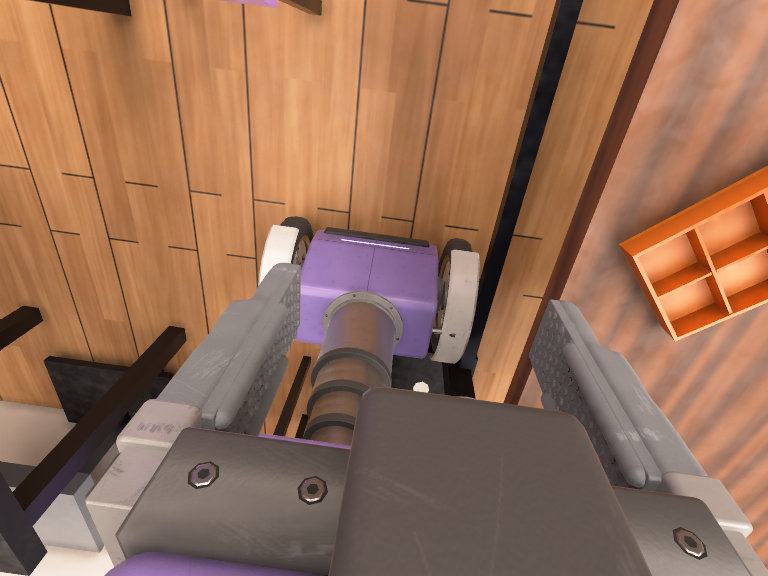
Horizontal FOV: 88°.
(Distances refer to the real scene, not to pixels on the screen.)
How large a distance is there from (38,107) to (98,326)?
30.66 inches

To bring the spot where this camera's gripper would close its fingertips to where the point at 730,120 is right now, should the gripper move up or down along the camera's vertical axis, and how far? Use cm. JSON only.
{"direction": "up", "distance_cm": 16.3}

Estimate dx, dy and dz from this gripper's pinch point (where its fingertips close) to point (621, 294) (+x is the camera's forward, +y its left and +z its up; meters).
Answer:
(0.302, -0.262, 0.002)

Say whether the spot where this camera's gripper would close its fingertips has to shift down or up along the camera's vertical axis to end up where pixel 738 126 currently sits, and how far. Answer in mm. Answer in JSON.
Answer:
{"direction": "up", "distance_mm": 159}

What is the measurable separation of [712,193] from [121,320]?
173.7 centimetres

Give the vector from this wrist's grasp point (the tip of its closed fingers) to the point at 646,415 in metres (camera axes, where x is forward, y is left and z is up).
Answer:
(-0.057, -0.053, -0.023)

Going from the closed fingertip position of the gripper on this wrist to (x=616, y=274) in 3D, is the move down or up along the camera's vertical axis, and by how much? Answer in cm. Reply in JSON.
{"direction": "up", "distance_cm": 2.5}

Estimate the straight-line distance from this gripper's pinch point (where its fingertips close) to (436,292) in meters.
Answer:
0.815

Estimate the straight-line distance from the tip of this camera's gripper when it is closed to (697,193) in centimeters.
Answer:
39.9

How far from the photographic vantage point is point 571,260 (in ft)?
1.482

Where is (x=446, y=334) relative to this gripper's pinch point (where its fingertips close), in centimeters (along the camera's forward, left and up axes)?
(82.6, -14.2, -10.6)

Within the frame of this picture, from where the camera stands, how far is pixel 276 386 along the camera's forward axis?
127 mm

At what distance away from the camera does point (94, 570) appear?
127.1cm

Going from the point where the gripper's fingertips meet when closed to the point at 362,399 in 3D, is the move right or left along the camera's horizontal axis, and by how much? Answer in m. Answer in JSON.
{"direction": "left", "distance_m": 0.017}

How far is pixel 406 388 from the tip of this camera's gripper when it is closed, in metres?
1.378

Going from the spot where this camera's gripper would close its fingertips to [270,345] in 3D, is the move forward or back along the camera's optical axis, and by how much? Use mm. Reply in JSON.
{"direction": "back", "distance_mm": 45}

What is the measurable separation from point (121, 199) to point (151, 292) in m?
0.342

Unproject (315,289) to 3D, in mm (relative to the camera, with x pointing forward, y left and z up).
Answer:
(940, 163, -4)

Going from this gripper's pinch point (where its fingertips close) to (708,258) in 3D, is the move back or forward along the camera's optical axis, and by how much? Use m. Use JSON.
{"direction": "forward", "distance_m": 0.243}

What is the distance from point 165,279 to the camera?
139.1cm
